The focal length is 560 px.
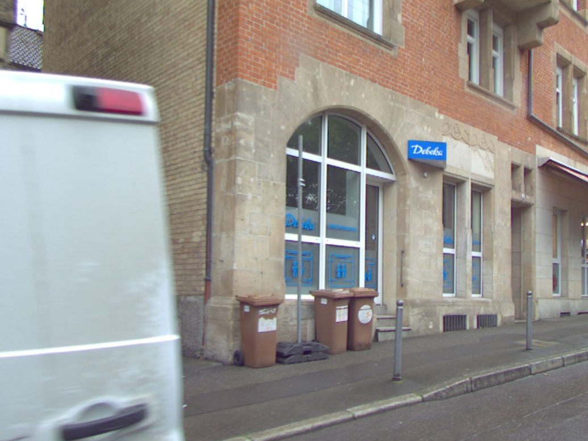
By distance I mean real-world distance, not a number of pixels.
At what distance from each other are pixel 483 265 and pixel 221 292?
7.13 metres

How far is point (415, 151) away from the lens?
10.5 meters

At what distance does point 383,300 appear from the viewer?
1060cm

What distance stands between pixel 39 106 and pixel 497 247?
40.5 ft

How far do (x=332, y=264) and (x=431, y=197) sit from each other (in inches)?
110

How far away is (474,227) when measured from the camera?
11.9m

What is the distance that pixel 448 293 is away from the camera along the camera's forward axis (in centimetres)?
1162

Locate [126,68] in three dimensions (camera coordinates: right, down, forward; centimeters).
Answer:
(-44, -39, 151)

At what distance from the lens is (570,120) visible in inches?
629

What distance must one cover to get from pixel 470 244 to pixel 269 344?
20.4 feet

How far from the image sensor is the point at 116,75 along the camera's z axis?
1.69m

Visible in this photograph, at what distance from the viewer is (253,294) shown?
284 inches

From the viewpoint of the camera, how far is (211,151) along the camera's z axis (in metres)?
8.11

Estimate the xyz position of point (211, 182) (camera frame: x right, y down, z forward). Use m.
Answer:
(-1.19, -0.52, 8.09)

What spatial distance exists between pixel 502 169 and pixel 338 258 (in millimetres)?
5543

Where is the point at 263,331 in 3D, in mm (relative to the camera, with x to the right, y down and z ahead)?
(-393, 1367, 7128)

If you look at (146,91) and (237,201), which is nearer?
(146,91)

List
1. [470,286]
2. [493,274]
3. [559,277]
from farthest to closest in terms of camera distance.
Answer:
[559,277]
[493,274]
[470,286]

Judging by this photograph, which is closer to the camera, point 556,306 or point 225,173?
point 225,173

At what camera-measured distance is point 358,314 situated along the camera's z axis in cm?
849

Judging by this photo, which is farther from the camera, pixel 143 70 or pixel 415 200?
pixel 415 200

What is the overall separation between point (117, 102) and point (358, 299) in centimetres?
723

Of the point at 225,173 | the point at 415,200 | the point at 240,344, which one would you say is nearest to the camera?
the point at 240,344
